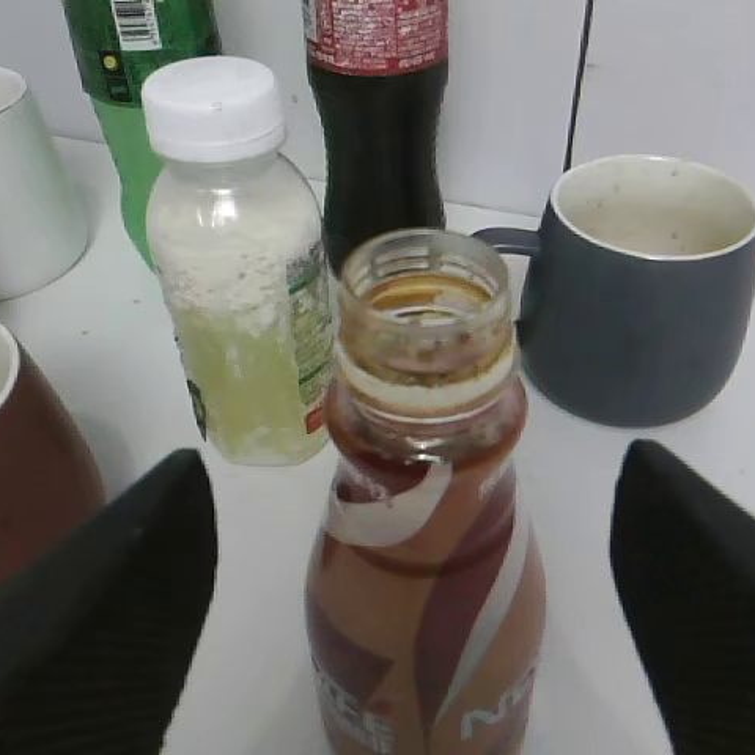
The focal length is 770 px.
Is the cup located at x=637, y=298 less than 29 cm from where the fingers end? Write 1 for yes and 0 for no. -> 1
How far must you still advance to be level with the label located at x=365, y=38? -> 22.2 cm
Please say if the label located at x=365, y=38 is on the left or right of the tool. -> left
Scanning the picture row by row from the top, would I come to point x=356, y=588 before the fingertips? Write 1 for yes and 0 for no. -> 0
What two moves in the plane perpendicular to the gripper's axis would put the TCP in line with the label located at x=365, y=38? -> 1.6 cm left; 5.8 cm up
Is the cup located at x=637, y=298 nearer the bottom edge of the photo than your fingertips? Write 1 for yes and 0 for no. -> 0
